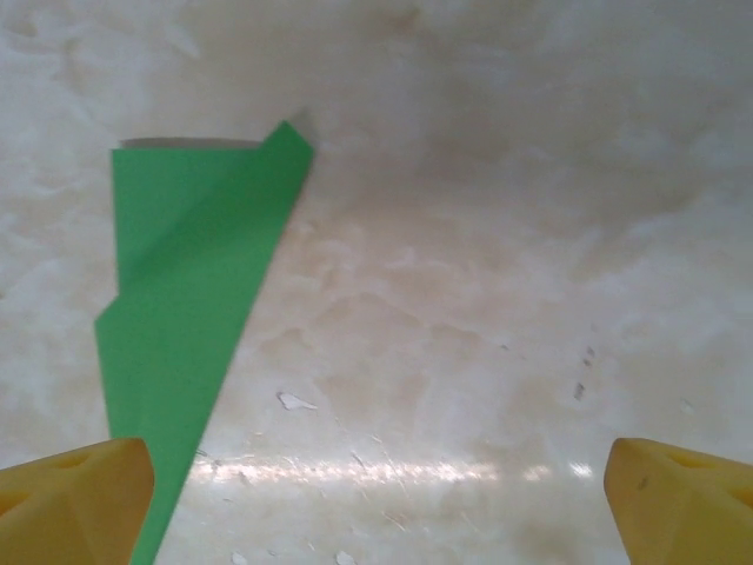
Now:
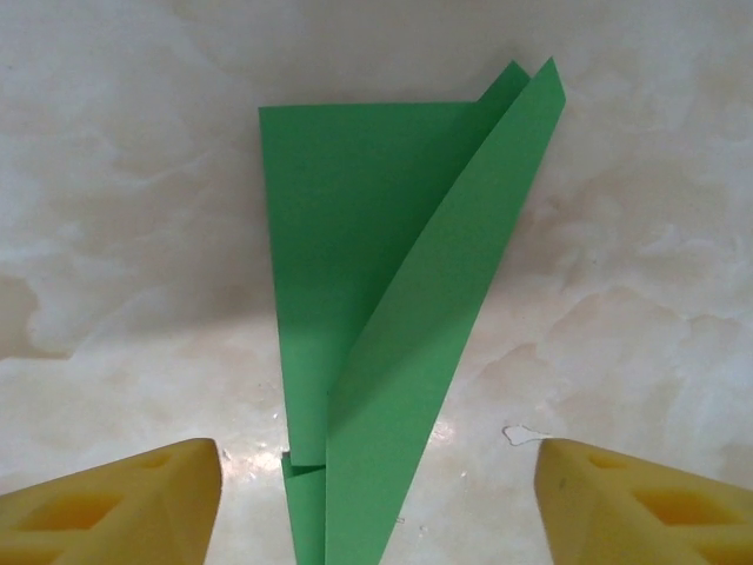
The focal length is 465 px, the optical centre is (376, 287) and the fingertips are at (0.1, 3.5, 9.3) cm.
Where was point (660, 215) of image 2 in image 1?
[401, 240]
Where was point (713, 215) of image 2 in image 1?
[447, 243]
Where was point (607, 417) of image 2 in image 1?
[364, 399]
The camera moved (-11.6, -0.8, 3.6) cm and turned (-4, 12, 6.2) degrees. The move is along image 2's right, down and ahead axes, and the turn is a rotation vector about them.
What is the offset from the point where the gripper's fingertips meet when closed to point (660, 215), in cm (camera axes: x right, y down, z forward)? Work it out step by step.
Match in image 1: (401, 240)
Lens distortion: small
With the camera's turn undone = (401, 240) rotated by (4, -12, -6.2) degrees = (296, 209)
Disparity in x = 296 − 660 = -364 px
Pixels from centre = 296 − 376 = -80 px
Depth = (focal length × move right − pixels from centre × move ahead) / disparity = (465 × (-11.6) − (-80) × 3.6) / (-364) = (-5394 − (-288)) / (-364) = -5106 / (-364) = 14.0 cm
Right of the camera ≈ 8.7 cm
Down from the camera ≈ -2.2 cm
From the fingertips = (right, down, depth) − fingertips = (8.7, -2.2, 14.0) − (0.1, 3.5, 9.3) = (8.6, -5.7, 4.7) cm
Is that point where the fingertips would close? no
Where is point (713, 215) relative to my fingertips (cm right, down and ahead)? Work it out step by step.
Match in image 1: (447, 243)
Lens distortion: small
With the camera's turn undone = (447, 243) rotated by (4, -12, -6.2) degrees = (342, 208)
Disparity in x = 342 − 713 = -371 px
Pixels from centre = 342 − 376 = -34 px
Depth = (focal length × move right − pixels from centre × move ahead) / disparity = (465 × (-11.6) − (-34) × 3.6) / (-371) = (-5394 − (-122.4)) / (-371) = -5271.6 / (-371) = 14.2 cm
Right of the camera ≈ 10.5 cm
Down from the camera ≈ -2.2 cm
From the fingertips = (right, down, depth) − fingertips = (10.5, -2.2, 14.2) − (0.1, 3.5, 9.3) = (10.4, -5.7, 4.9) cm
Is that point where the fingertips would close? no
